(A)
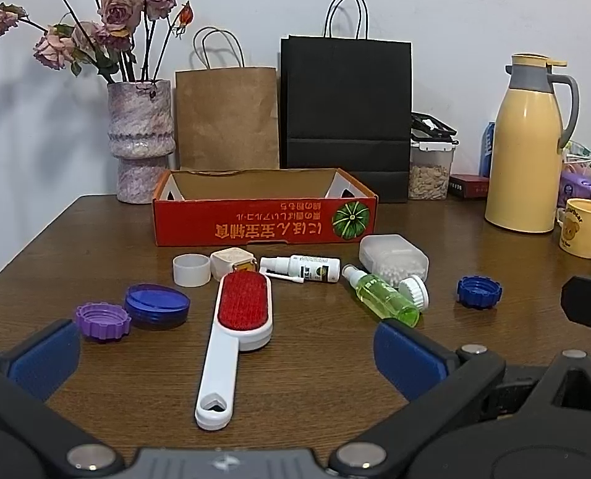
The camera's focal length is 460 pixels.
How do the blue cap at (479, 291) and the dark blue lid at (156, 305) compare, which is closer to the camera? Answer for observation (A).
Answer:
the dark blue lid
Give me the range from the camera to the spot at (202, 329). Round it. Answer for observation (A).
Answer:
roughly 44 centimetres
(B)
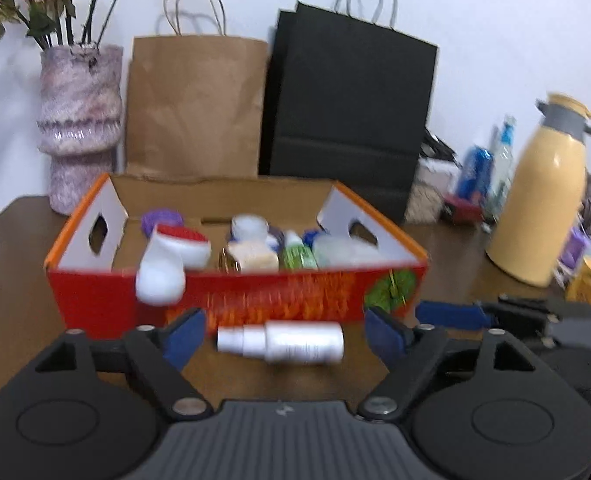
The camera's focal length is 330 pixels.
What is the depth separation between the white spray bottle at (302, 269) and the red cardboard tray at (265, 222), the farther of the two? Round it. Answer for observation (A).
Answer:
roughly 11 centimetres
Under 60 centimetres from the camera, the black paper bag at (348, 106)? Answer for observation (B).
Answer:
yes
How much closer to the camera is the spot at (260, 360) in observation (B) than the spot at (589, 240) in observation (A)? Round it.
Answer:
39 centimetres
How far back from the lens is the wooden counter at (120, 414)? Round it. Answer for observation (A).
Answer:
roughly 31 centimetres
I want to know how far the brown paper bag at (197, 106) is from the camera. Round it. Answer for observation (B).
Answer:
roughly 42 centimetres
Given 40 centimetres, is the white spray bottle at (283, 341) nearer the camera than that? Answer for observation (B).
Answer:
yes
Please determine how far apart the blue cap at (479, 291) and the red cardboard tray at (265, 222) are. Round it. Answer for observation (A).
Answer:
roughly 31 centimetres
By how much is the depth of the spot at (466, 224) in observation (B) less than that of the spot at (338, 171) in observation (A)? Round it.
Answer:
23 centimetres
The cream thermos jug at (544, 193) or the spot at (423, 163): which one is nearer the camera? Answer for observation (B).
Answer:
the cream thermos jug at (544, 193)
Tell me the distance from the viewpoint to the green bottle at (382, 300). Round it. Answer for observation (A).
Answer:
roughly 46 centimetres
